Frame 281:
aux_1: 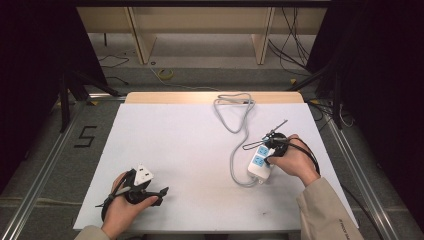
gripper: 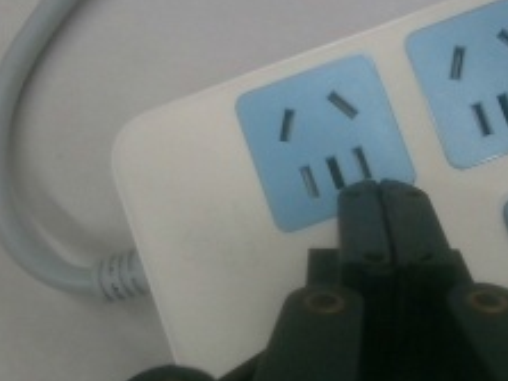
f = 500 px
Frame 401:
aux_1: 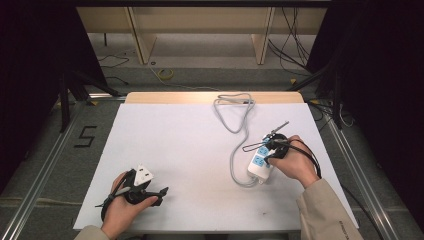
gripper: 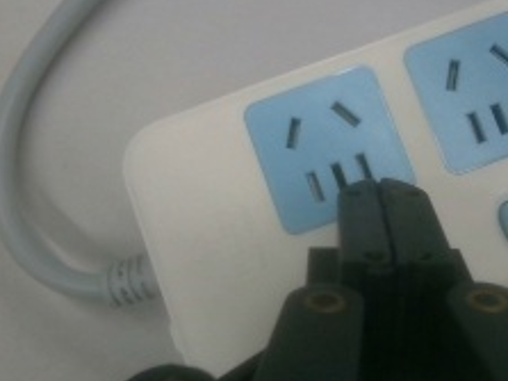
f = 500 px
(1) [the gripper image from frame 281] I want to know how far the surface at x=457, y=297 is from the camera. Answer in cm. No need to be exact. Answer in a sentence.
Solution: Measured from the camera, the surface at x=457, y=297 is 7 cm away.
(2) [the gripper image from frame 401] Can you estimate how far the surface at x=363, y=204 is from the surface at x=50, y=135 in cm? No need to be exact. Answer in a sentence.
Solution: Taking depth into account, the surface at x=50, y=135 and the surface at x=363, y=204 are 11 cm apart.
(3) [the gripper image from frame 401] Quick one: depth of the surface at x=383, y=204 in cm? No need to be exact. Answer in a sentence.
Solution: The surface at x=383, y=204 lies at roughly 9 cm from the camera.
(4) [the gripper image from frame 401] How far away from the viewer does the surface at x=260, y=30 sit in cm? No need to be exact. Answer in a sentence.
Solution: The surface at x=260, y=30 sits 16 cm from the camera.
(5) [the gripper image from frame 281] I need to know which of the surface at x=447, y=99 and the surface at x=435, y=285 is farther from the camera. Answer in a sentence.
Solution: Of the surface at x=447, y=99 and the surface at x=435, y=285, the one with the larger depth is the surface at x=447, y=99.
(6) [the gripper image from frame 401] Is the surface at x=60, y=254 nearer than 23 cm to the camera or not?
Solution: yes
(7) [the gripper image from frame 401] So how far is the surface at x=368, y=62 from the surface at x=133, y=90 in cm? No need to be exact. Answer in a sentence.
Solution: The distance from the surface at x=368, y=62 to the surface at x=133, y=90 is 8 cm.
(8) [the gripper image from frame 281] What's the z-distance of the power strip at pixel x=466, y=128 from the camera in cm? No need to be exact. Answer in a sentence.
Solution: The distance from the camera to the power strip at pixel x=466, y=128 is 11 cm.
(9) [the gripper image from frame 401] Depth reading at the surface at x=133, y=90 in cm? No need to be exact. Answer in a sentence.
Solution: The distance from the camera to the surface at x=133, y=90 is 16 cm.
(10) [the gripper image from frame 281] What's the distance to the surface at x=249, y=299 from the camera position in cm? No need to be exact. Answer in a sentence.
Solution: By my estimate, the surface at x=249, y=299 is 12 cm from the camera.
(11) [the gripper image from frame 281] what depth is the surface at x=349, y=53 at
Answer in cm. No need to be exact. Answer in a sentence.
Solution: The surface at x=349, y=53 is at a depth of 11 cm.
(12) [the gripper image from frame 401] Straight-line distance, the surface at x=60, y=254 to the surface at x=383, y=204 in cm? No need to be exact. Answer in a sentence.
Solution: The surface at x=383, y=204 lies at a distance from the surface at x=60, y=254 of about 11 cm.
